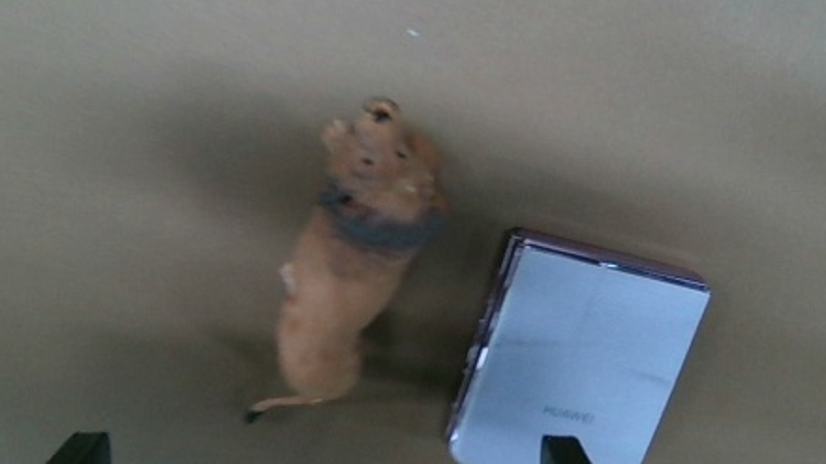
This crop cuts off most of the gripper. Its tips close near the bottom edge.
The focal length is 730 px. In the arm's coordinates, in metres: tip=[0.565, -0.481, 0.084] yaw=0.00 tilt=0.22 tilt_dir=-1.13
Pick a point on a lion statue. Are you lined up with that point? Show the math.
Lion statue: pixel (353, 273)
Going straight down, the gripper lands at: (322, 352)
Offset right in the picture ~ 0.009 m
Offset up in the picture ~ 0.026 m
Picture right, in the arm's axes = (cos(yaw), sin(yaw)) = (cos(0.00), sin(0.00)) = (1.000, 0.000)
Picture up, in the arm's axes = (-sin(yaw), cos(yaw)) = (0.000, 1.000)
Move = offset right * picture right + offset up * picture up = 0.009 * (1.000, 0.000) + 0.026 * (0.000, 1.000) = (0.009, 0.026) m
Target = tip + move = (0.565, -0.481) + (0.009, 0.026) = (0.574, -0.455) m
Length of the move = sqrt(0.009**2 + 0.026**2) = 0.028 m
Lined up (within 0.02 m)? 0.028 >= 0.02, so no
